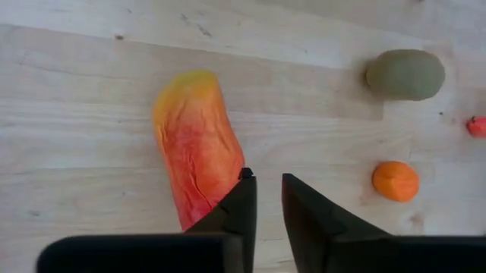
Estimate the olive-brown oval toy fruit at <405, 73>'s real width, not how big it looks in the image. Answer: My estimate is 1.8 inches.
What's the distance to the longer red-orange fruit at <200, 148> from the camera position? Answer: It's 5.9 inches away.
